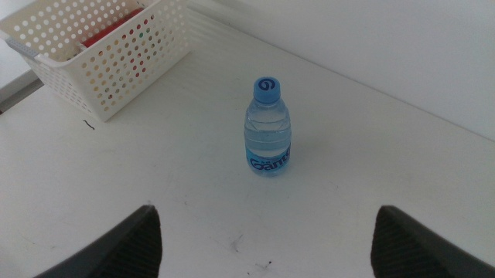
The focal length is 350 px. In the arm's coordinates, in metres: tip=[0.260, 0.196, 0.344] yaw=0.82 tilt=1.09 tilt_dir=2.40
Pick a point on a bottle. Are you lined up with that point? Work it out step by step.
Bottle: at (267, 122)
Spot straight below the gripper: below the picture
Error right in the picture ≈ 0.012 m
Error up in the picture ≈ 0.251 m
Picture right, in the arm's axes = (cos(yaw), sin(yaw)) = (cos(0.82), sin(0.82)) = (0.682, 0.731)
Picture up, in the arm's axes = (-sin(yaw), cos(yaw)) = (-0.731, 0.682)
Move = error right × picture right + error up × picture up = 0.012 × (0.682, 0.731) + 0.251 × (-0.731, 0.682) = (-0.175, 0.180) m
Goal = tip + move = (0.260, 0.196) + (-0.175, 0.180) = (0.085, 0.376) m
Length of the move = √((-0.175)² + 0.180²) = 0.251 m
Lined up (within 0.02 m)? 0.251 ≥ 0.02, so no
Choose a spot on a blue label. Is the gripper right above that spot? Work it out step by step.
Blue label: at (267, 164)
Spot straight below the gripper: below the picture
Error right in the picture ≈ 0.012 m
Error up in the picture ≈ 0.248 m
Picture right, in the arm's axes = (cos(yaw), sin(yaw)) = (cos(0.82), sin(0.82)) = (0.682, 0.731)
Picture up, in the arm's axes = (-sin(yaw), cos(yaw)) = (-0.731, 0.682)
Move = error right × picture right + error up × picture up = 0.012 × (0.682, 0.731) + 0.248 × (-0.731, 0.682) = (-0.173, 0.178) m
Goal = tip + move = (0.260, 0.196) + (-0.173, 0.178) = (0.087, 0.374) m
Length of the move = √((-0.173)² + 0.178²) = 0.248 m
Lined up (within 0.02 m)? 0.248 ≥ 0.02, so no
